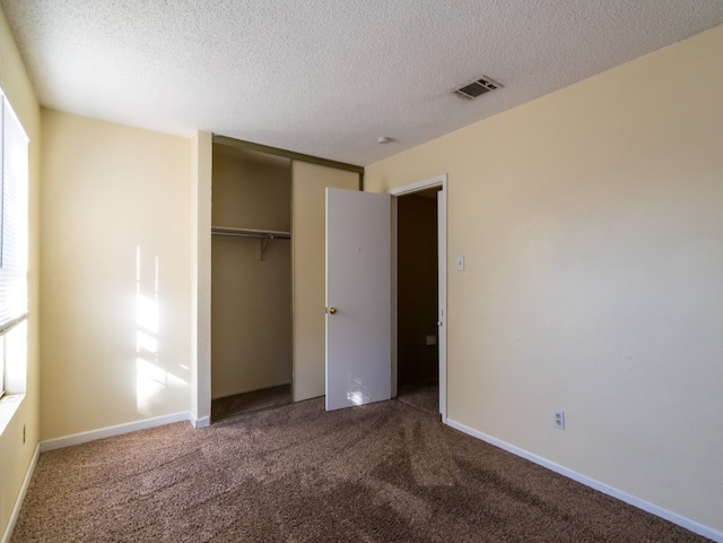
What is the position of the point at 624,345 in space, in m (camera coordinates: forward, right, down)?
(2.01, 1.49, 0.42)

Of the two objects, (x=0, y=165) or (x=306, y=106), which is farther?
(x=306, y=106)

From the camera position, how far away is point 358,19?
169 cm

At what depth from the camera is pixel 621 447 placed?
201cm

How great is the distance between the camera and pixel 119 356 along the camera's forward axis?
9.27 ft

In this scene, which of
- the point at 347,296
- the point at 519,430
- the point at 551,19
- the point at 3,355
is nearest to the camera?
the point at 551,19

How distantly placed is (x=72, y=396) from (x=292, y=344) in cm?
173

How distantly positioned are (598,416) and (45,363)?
3.72 meters

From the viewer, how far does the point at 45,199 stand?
2.55m

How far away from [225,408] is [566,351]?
296 centimetres

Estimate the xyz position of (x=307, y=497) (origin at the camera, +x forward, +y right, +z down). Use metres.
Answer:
(2.02, -0.31, 1.28)

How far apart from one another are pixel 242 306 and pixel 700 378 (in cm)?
365

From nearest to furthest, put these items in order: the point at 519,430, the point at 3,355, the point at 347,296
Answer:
the point at 3,355
the point at 519,430
the point at 347,296

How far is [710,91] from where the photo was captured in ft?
5.67

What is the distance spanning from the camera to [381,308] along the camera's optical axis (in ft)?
11.9

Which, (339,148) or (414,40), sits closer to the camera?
(414,40)

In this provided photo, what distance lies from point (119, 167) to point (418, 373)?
380cm

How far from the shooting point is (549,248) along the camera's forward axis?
2.35 metres

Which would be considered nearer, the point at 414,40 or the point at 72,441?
the point at 414,40

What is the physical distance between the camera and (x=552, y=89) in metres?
2.30

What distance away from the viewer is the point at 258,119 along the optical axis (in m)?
2.77

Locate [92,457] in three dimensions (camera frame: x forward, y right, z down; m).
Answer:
(2.46, -1.87, 1.29)

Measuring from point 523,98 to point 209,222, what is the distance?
2.60m
